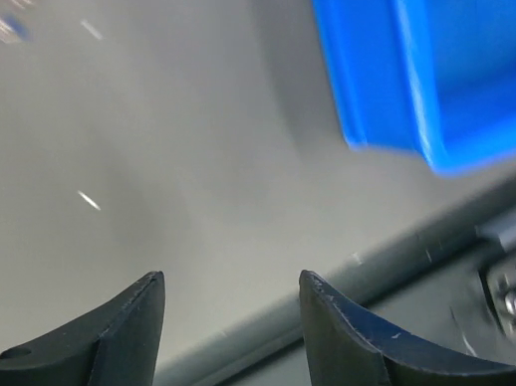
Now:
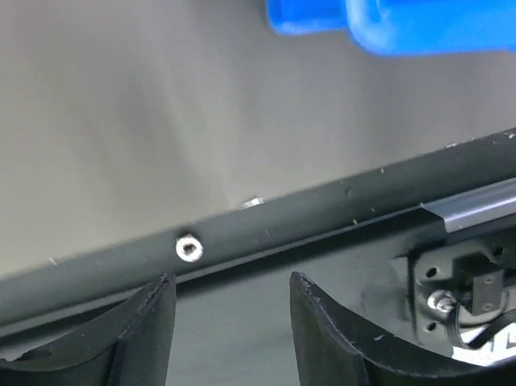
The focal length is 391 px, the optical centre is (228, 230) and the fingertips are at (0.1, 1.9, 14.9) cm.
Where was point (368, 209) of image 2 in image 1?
[436, 242]
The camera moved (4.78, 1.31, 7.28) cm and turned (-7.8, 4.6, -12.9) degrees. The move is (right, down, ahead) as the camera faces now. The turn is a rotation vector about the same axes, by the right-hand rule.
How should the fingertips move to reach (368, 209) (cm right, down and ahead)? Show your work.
In image 1: (436, 242)
Lens distortion: small, but the point shifts too little to triangulate reliably
Depth: about 21.9 cm
Right of the camera = (x - centre x) * depth / focal length = (368 - 228) * 21.9 / 391 = 7.8 cm
Down from the camera = (y - centre y) * depth / focal length = (209 - 230) * 21.9 / 391 = -1.2 cm
Offset = (right, down, depth) - fingertips = (7.8, -1.2, 21.9) - (0.1, 1.9, 14.9) = (7.7, -3.1, 7.0) cm
If I closed now, would that point be between the fingertips? no
